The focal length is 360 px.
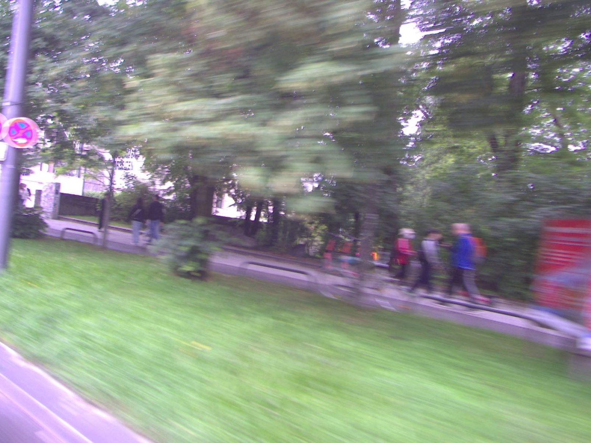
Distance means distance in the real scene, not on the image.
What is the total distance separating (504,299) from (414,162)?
787 centimetres

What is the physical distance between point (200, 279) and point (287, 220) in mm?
7162

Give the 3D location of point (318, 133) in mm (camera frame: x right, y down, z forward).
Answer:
(192, -717, 3136)

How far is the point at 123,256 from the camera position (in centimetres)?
901

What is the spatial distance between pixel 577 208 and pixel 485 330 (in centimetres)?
625

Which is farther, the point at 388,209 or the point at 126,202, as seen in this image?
the point at 126,202

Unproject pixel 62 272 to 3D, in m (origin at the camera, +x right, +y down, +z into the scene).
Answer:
(-3.95, 0.84, 5.97)

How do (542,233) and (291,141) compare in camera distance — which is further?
(542,233)

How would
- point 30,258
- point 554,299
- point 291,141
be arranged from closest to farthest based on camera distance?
point 291,141, point 554,299, point 30,258

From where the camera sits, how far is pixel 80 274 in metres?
5.96

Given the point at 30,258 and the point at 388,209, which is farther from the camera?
the point at 388,209

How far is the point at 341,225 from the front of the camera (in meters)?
13.2

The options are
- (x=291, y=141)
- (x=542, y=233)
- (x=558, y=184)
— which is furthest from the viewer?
(x=558, y=184)

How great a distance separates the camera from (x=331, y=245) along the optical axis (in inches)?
457

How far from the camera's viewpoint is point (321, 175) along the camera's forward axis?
11.4 feet

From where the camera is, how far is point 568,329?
409cm

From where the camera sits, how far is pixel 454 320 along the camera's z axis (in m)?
6.71

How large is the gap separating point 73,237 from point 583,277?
14.0 metres

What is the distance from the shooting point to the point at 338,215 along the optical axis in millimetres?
12065

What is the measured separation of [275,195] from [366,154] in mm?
1090

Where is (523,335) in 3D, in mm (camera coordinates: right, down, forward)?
(3883, 1869, 6357)

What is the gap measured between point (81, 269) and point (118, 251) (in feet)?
12.6

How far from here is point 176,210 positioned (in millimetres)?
20287
